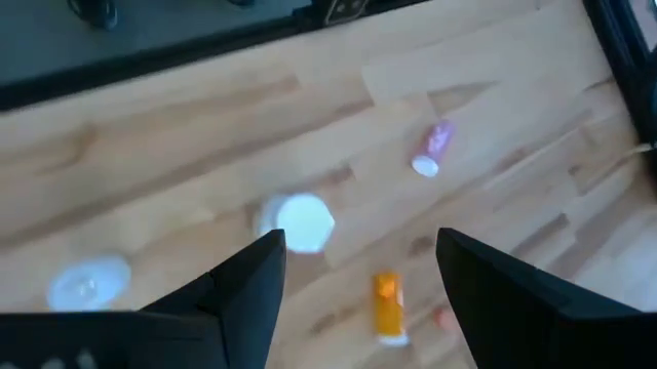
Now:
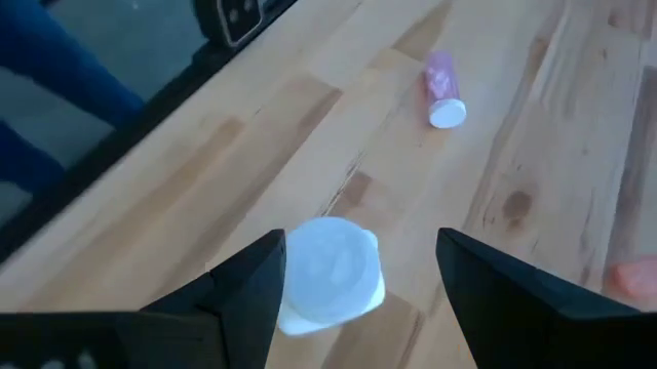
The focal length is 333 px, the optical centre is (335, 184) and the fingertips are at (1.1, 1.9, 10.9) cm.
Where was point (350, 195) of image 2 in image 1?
[335, 177]
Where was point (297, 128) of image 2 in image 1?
[332, 111]
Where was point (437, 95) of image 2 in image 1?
[429, 149]
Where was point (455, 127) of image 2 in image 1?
[424, 176]
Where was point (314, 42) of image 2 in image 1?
[381, 54]
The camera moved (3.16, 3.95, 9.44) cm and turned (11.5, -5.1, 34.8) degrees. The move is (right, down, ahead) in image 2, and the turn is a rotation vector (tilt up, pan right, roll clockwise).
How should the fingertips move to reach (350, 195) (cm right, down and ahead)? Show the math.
Same point in image 1: (335, 177)
Lens distortion: small
With the camera's turn undone = (335, 177) rotated by (-11.5, 5.1, -34.8) degrees = (379, 233)
Shift in y = 233 - 195 = 38 px
Pixels from centre = 233 - 184 = 49 px
Depth = (focal length * move down - pixels from centre * move ahead) / shift = (333 * 3.95 - 49 * 9.44) / 38 = (1315.35 - 462.56) / 38 = 852.79 / 38 = 22.4 cm
Right of the camera = (x - centre x) * depth / focal length = (350 - 335) * 22.4 / 333 = 1.0 cm
Down from the camera = (y - centre y) * depth / focal length = (195 - 184) * 22.4 / 333 = 0.7 cm
From the fingertips = (right, down, depth) - fingertips = (1.0, 0.7, 22.4) - (1.1, 1.9, 10.9) = (-0.1, -1.2, 11.5) cm
If I closed now, would that point be between the fingertips? no
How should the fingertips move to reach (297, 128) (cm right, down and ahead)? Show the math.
Same point in image 1: (332, 111)
Lens distortion: small
With the camera's turn undone = (332, 111) rotated by (-11.5, 5.1, -34.8) degrees = (339, 181)
Shift in y = 181 - 128 = 53 px
Pixels from centre = 181 - 184 = -3 px
Depth = (focal length * move down - pixels from centre * move ahead) / shift = (333 * 3.95 - (-3) * 9.44) / 53 = (1315.35 - (-28.32)) / 53 = 1343.67 / 53 = 25.4 cm
Right of the camera = (x - centre x) * depth / focal length = (297 - 335) * 25.4 / 333 = -2.9 cm
Down from the camera = (y - centre y) * depth / focal length = (128 - 184) * 25.4 / 333 = -4.3 cm
From the fingertips = (right, down, depth) - fingertips = (-2.9, -4.3, 25.4) - (1.1, 1.9, 10.9) = (-4.0, -6.2, 14.5) cm
If I closed now, would that point be between the fingertips? no
